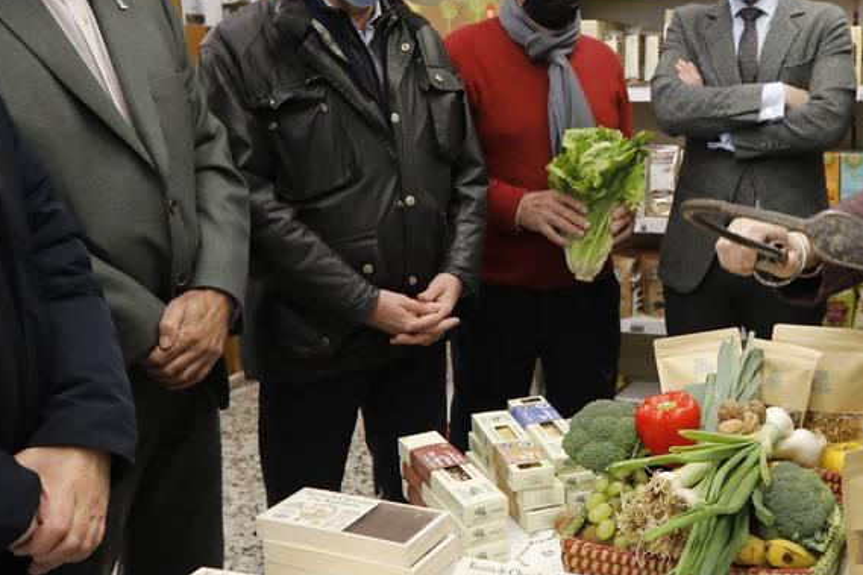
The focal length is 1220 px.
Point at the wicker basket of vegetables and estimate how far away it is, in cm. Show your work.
Position in the image: (707, 492)
Edges: (566, 510), (837, 493)
Apparent size = sqrt((837 - 566)**2 + (510 - 493)**2) = 272 px
True size ~ 33.9 cm
Distance = focal length * true size / apparent size = 1220 * 33.9 / 272 = 152.1 cm
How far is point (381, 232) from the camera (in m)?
2.405
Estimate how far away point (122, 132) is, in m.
1.870
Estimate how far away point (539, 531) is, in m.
1.734
